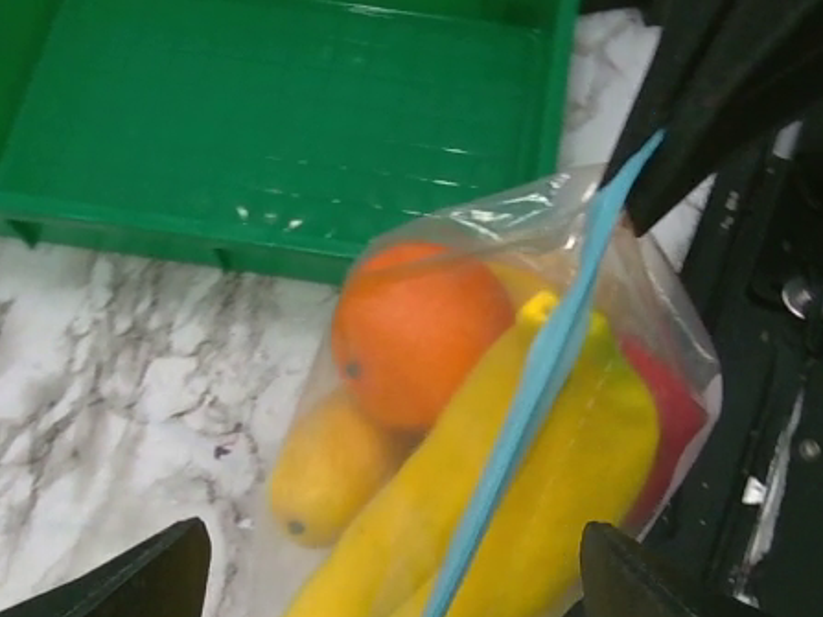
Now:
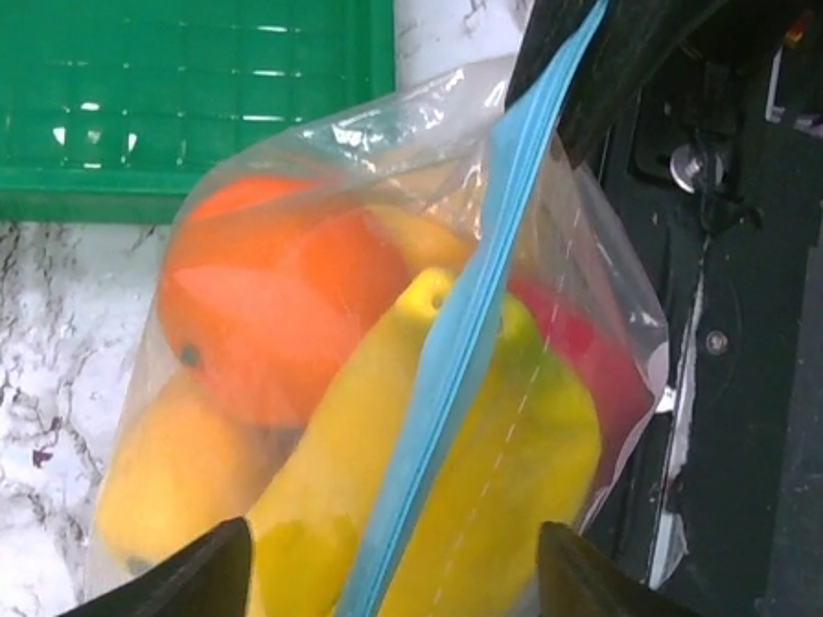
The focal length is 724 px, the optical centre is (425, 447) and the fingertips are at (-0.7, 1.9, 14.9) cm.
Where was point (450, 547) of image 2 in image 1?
[535, 505]
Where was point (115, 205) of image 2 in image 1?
[318, 265]
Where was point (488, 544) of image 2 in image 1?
[566, 502]
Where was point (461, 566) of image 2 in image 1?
[543, 519]
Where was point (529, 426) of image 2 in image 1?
[602, 405]
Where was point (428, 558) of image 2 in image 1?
[517, 515]
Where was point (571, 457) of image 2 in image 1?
[632, 438]
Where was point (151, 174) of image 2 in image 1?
[350, 244]
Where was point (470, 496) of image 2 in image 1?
[553, 462]
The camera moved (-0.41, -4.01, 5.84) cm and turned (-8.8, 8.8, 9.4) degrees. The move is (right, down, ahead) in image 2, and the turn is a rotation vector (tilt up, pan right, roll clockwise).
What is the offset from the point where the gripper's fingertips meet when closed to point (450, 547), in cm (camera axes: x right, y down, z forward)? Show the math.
Match in image 1: (535, 505)
Lens distortion: small
Without the rotation = (535, 505) rotated by (8.8, -8.8, -9.4) degrees = (422, 384)
Disparity in y = 384 − 547 = -163 px
Pixels from centre = 384 − 447 = -63 px
Depth = (focal length × move down − pixels from centre × move ahead) / disparity = (724 × (-4.01) − (-63) × 5.84) / (-163) = (-2903.24 − (-367.92)) / (-163) = -2535.32 / (-163) = 15.6 cm
Right of the camera = (x − centre x) × depth / focal length = (450 − 425) × 15.6 / 724 = 0.5 cm
Down from the camera = (y − centre y) × depth / focal length = (547 − 447) × 15.6 / 724 = 2.2 cm
From the fingertips = (right, down, depth) − fingertips = (0.5, 2.2, 15.6) − (-0.7, 1.9, 14.9) = (1.2, 0.3, 0.7) cm
Between the fingers? yes
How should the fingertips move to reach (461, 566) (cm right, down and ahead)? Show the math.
Match in image 1: (543, 519)
Lens distortion: small
Without the rotation = (543, 519) rotated by (8.8, -8.8, -9.4) degrees = (432, 397)
Disparity in y = 397 − 566 = -169 px
Pixels from centre = 397 − 447 = -50 px
Depth = (focal length × move down − pixels from centre × move ahead) / disparity = (724 × (-4.01) − (-50) × 5.84) / (-169) = (-2903.24 − (-292)) / (-169) = -2611.24 / (-169) = 15.5 cm
Right of the camera = (x − centre x) × depth / focal length = (461 − 425) × 15.5 / 724 = 0.8 cm
Down from the camera = (y − centre y) × depth / focal length = (566 − 447) × 15.5 / 724 = 2.5 cm
From the fingertips = (right, down, depth) − fingertips = (0.8, 2.5, 15.5) − (-0.7, 1.9, 14.9) = (1.5, 0.6, 0.6) cm
Between the fingers? yes
